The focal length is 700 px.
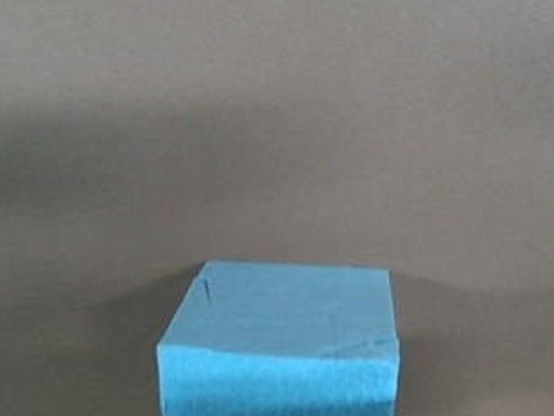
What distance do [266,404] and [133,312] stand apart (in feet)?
0.283

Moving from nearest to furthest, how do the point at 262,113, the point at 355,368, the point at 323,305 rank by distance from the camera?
the point at 355,368 → the point at 323,305 → the point at 262,113

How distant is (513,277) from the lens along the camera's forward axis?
221 millimetres

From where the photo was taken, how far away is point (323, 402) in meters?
0.163

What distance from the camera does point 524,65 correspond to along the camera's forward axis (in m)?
0.203

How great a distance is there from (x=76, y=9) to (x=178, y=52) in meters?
0.033

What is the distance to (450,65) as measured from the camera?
8.10 inches

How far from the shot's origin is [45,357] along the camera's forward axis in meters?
0.246

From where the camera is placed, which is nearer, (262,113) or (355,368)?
(355,368)

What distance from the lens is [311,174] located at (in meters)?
0.219

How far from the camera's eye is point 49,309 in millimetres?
241

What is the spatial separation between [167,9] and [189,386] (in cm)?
11.0

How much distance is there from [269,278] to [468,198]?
2.66 inches

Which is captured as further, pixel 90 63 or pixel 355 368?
pixel 90 63

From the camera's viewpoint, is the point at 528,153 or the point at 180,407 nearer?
the point at 180,407

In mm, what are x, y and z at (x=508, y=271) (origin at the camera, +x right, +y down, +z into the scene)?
(76, 21, 221)

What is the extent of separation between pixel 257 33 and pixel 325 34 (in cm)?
2.0

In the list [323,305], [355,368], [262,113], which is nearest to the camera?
[355,368]

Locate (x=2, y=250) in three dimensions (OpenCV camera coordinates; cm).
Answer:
(-8.9, 1.4, 23.7)

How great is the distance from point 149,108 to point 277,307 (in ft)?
0.244

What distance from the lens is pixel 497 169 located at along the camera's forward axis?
212 mm

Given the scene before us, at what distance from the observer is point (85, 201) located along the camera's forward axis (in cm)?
22.9

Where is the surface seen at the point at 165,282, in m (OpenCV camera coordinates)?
(-0.036, 0.024, 0.233)
